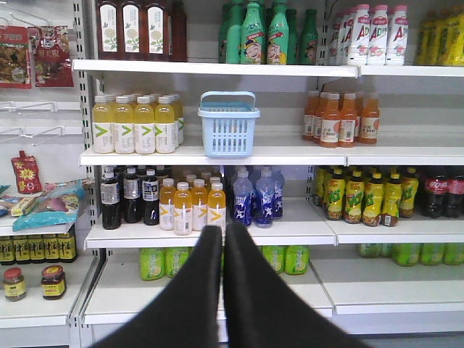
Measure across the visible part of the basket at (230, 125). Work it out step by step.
Physical size: about 14.5 cm
Opposite edges: (201, 125), (255, 125)
Size in pixels = 255 - 201 = 54 px
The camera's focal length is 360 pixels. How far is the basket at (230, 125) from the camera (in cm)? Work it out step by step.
Depth = focal length * physical size / size in pixels = 360 * 14.5 / 54 = 96.7 cm
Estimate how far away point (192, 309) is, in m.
0.07
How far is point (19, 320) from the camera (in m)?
1.22
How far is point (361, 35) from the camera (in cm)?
121.1
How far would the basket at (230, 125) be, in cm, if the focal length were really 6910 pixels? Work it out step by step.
Depth = focal length * physical size / size in pixels = 6910 * 14.5 / 54 = 1855.5 cm
